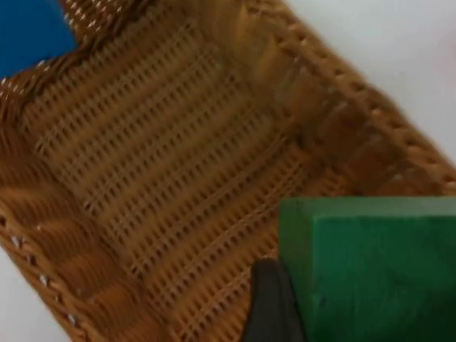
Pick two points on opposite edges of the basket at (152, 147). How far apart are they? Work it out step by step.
True span ≈ 19.4 cm
Opposite edges: (9, 256), (311, 31)
Span in pixels = √((311 - 9)² + (256 - 31)²) = 377 px
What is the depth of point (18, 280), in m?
0.310
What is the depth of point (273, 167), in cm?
30.3
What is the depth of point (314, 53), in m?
0.259
